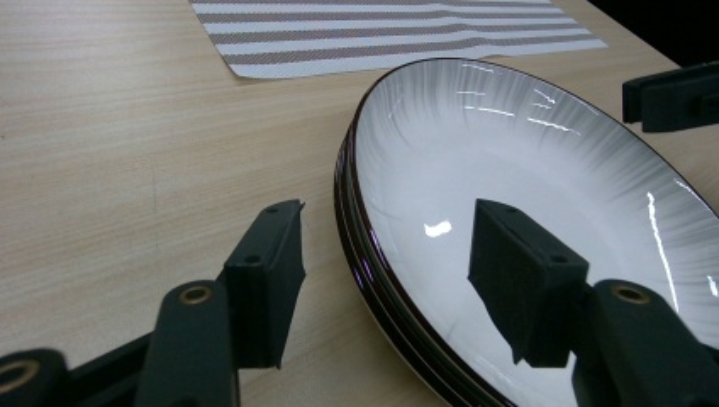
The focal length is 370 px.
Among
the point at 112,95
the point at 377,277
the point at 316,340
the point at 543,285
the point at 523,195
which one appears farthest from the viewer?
the point at 523,195

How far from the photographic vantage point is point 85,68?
18.0 cm

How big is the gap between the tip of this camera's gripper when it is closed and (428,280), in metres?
0.052

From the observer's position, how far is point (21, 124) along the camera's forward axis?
15.2 centimetres

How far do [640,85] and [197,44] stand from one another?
24.8 centimetres

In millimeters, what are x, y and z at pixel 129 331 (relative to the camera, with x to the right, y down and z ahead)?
(-75, 42, 119)

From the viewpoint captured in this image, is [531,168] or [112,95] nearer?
[112,95]

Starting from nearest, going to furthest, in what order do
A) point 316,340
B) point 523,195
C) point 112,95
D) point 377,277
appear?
point 377,277 < point 316,340 < point 112,95 < point 523,195

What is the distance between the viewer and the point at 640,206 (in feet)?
0.678

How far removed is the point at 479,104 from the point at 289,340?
0.162 meters

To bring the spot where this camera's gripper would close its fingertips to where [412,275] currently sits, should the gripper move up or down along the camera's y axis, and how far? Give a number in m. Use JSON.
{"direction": "down", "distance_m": 0.022}

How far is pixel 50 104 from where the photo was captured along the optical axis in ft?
0.530

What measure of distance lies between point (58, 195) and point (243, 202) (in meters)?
0.068

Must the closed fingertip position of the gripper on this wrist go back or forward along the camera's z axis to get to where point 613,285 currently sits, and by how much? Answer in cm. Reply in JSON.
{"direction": "back", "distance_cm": 4.8}

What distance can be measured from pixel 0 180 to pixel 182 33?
0.416 feet

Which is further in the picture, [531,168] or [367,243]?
[531,168]

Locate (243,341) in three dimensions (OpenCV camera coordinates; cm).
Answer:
(-2.3, 2.8, 7.3)

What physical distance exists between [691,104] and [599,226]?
0.242 ft

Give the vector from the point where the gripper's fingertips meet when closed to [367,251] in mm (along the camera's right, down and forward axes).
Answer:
(-7, 8, 2)

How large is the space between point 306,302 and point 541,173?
0.527 feet

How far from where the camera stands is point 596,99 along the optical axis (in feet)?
1.096

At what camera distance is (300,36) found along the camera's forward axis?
251 mm

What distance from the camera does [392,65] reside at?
0.862 ft

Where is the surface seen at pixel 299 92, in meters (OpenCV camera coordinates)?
(-0.035, -0.065, 0.216)

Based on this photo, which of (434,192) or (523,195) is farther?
(523,195)

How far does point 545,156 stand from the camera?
221mm

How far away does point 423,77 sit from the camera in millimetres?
190
